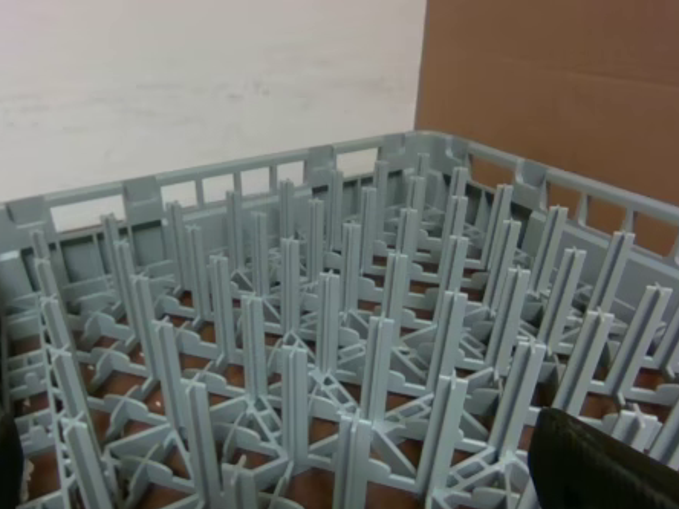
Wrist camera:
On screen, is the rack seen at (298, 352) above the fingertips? Yes.
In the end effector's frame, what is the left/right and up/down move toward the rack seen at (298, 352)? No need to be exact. Right: 1 cm, down: 6 cm.
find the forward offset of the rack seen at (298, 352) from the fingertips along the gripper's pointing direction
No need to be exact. 13 cm.
